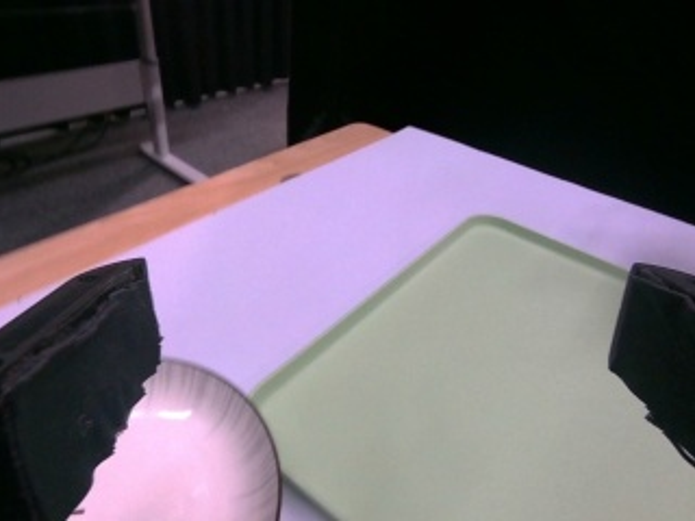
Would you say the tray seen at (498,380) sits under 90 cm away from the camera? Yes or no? Yes
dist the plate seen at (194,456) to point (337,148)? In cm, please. 53 cm
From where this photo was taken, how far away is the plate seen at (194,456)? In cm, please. 28 cm
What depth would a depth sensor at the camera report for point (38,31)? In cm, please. 168 cm
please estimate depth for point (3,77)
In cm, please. 164 cm
